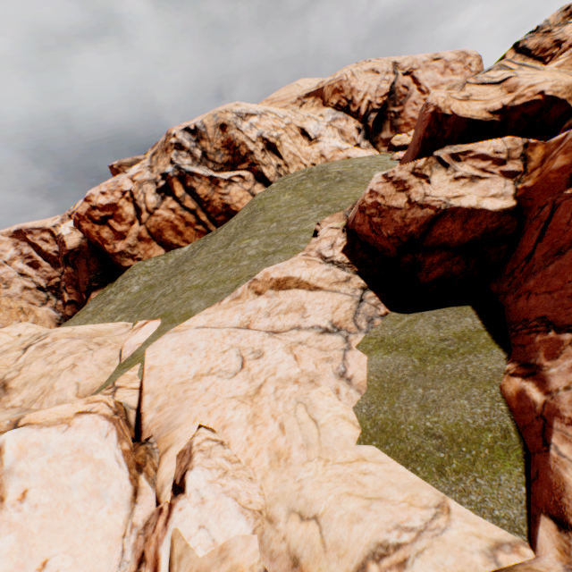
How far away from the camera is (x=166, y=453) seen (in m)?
6.36

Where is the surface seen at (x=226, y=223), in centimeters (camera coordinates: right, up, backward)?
(-692, 723, -3328)

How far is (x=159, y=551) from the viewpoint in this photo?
481 centimetres

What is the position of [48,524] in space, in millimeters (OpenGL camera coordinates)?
(-4090, -4106, -4930)

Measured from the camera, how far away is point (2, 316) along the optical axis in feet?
92.4

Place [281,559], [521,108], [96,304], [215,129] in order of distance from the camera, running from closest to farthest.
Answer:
[281,559]
[521,108]
[96,304]
[215,129]

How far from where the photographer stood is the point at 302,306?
11.0 meters

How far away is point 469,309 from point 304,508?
696cm

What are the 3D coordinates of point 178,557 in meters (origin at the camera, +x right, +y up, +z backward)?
(-1.72, -4.33, -4.57)

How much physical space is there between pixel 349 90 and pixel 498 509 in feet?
182

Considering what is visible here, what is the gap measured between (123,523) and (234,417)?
2762 mm

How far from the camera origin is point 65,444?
5375 millimetres

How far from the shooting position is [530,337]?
587cm

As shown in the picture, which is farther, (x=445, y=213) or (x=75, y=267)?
(x=75, y=267)

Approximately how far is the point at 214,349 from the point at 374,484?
20.5 ft

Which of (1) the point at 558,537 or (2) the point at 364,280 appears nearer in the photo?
(1) the point at 558,537

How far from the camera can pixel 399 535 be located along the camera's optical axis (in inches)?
158

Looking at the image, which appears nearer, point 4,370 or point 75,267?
point 4,370

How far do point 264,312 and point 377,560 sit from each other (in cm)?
815

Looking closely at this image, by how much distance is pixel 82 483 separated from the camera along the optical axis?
5.27 m

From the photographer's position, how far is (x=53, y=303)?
179 ft

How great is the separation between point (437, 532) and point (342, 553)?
1369mm

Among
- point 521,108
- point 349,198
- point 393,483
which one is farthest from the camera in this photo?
point 349,198
